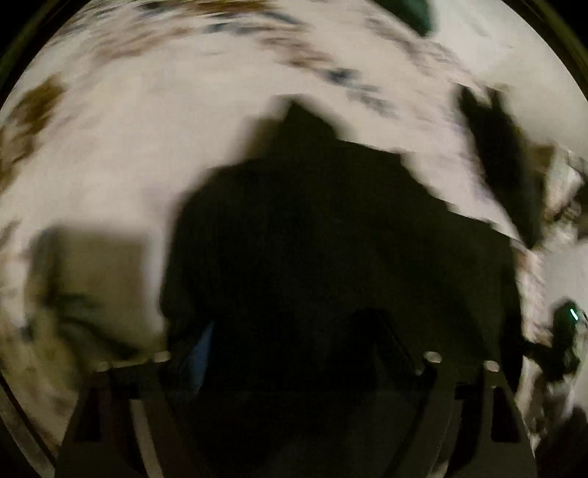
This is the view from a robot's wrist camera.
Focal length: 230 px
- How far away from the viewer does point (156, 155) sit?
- about 10.9 cm
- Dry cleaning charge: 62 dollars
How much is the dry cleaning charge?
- 62 dollars
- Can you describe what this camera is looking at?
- A rumpled piece of black fabric lies on a pale cloth surface with a blurry floral-looking pattern. Dark gripper fingers with small light-colored screws or bolts reach in from the bottom of the view. A bit of dark green shows at the top edge, and the whole picture is somewhat blurred.
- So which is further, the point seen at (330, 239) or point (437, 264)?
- point (437, 264)
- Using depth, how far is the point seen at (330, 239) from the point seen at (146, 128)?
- about 14.3 cm
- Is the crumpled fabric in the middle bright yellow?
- No, it's black.
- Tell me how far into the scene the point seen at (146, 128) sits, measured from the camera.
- about 10.7 cm
